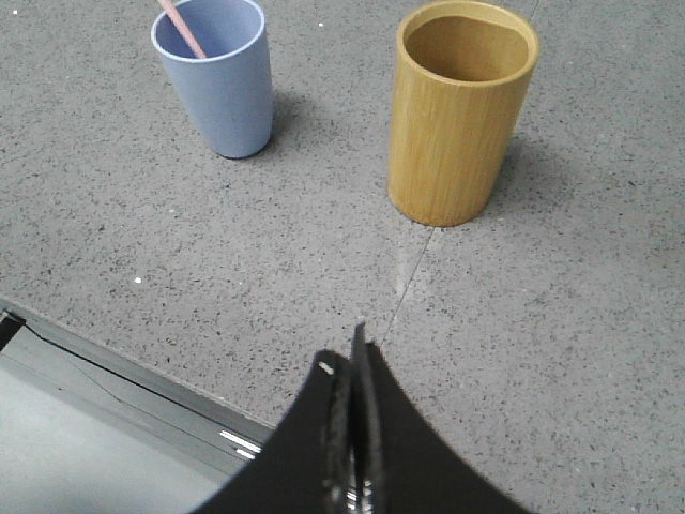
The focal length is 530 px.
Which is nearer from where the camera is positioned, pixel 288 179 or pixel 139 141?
pixel 288 179

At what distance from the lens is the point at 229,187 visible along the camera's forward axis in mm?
421

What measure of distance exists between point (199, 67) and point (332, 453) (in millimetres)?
320

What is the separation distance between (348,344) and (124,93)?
1.064 ft

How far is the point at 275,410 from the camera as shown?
319mm

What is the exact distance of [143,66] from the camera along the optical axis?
512 millimetres

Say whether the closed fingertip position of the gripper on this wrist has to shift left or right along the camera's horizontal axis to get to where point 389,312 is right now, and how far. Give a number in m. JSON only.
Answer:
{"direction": "right", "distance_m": 0.031}

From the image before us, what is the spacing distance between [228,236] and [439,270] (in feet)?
0.514

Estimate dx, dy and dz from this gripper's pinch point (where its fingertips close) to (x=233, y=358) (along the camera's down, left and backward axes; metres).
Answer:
(0.041, 0.071, -0.223)

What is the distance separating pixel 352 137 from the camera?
44.8 centimetres

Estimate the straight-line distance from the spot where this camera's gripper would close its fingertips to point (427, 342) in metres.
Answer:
0.233

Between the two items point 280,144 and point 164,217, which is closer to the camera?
point 164,217

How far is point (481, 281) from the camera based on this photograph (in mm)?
365

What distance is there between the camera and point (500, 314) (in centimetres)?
35.0

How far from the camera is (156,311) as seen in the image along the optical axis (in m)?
0.360

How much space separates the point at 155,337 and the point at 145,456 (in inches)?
33.25

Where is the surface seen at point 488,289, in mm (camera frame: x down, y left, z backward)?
(31, -102, -361)

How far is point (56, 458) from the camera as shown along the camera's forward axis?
1.069m

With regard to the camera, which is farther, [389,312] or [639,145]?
[639,145]

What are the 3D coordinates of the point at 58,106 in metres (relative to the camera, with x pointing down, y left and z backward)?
(-0.125, 0.255, -0.482)

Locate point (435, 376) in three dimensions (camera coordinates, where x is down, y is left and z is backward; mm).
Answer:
(82, -60, -328)

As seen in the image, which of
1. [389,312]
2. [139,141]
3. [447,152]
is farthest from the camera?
[139,141]

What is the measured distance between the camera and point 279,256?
1.254 ft

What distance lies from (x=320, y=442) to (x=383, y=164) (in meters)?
0.367

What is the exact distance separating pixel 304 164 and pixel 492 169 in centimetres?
15.4

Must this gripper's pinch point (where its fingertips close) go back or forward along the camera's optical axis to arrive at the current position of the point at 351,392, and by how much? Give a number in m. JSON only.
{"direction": "back", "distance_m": 0.021}

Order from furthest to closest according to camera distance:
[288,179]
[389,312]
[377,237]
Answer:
[288,179], [377,237], [389,312]
